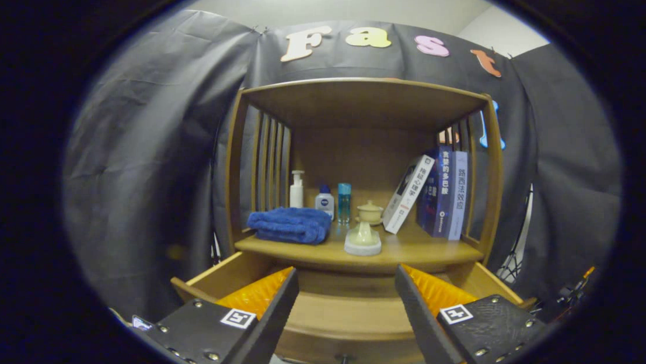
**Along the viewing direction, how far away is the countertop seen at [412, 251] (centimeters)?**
about 33.9 cm

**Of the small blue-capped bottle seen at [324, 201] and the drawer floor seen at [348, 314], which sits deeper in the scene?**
the small blue-capped bottle

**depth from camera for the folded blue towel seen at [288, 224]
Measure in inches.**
about 15.7 in

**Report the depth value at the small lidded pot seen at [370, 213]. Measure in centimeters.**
about 54.1 cm

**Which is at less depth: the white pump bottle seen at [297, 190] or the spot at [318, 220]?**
the spot at [318, 220]

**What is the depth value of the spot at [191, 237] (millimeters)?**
about 669 mm

